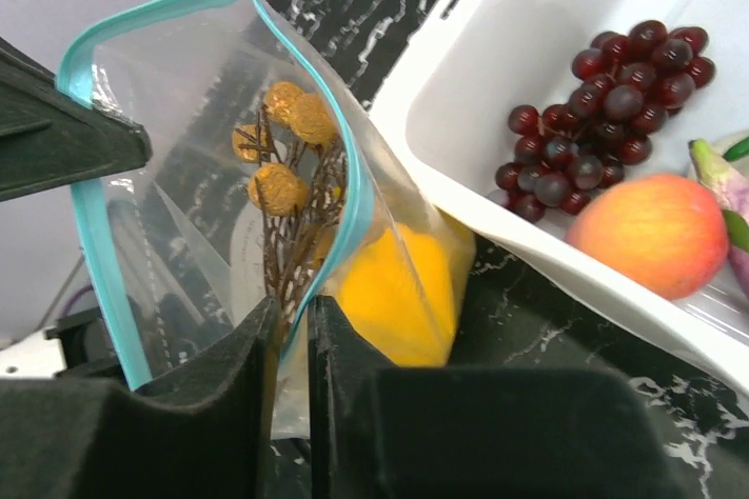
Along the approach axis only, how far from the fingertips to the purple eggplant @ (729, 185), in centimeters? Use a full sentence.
Along the gripper's pointing direction, the purple eggplant @ (729, 185) lies ahead of the fingertips by 9.6 centimeters.
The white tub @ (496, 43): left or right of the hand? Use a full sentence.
The white tub @ (496, 43) is positioned to the gripper's right.
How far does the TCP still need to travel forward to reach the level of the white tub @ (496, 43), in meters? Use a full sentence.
Projected onto the approach axis, the distance from the fingertips to the white tub @ (496, 43) comes to 0.186 meters.
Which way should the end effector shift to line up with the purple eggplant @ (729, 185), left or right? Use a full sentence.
For alignment with the purple eggplant @ (729, 185), the direction of travel is right.
